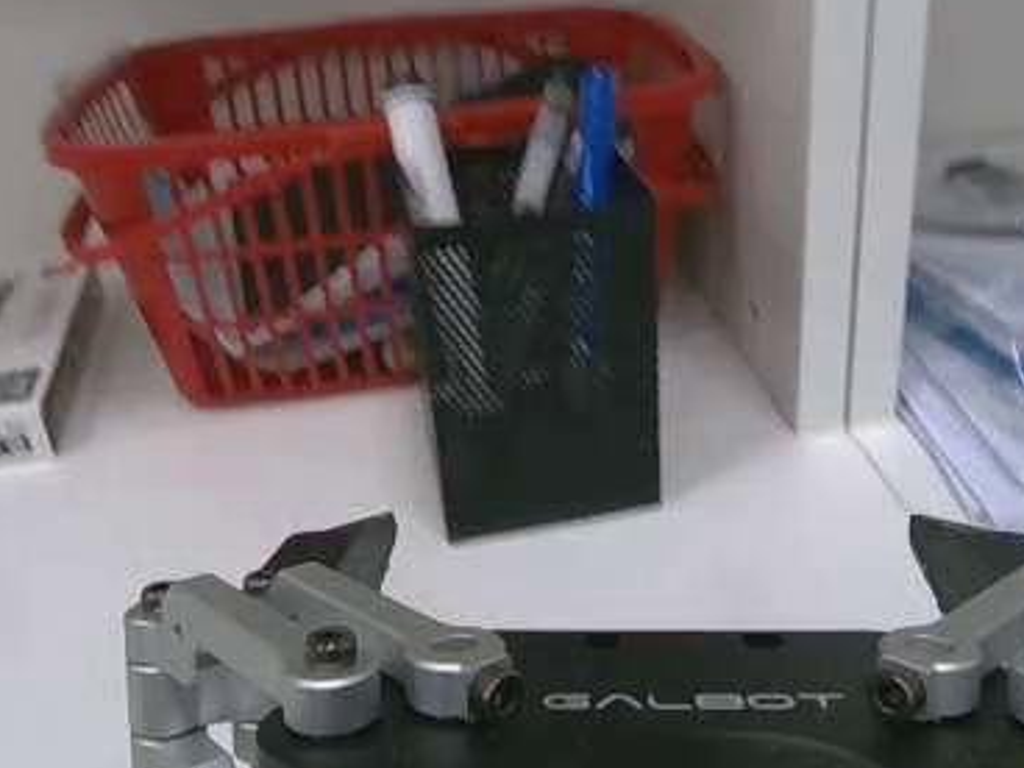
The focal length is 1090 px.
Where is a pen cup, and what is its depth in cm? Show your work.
Pixel: (538, 368)
Opposite edges: (420, 369), (657, 332)
Span in pixels = √((657 - 420)² + (369 - 332)²) = 240 px
True span ≈ 7.2 cm
Distance = focal length × true span / span in pixels = 1090 × 7.2 / 240 = 32.7 cm
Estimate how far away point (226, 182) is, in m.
0.37
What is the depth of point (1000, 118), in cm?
62.5
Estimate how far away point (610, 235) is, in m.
0.31
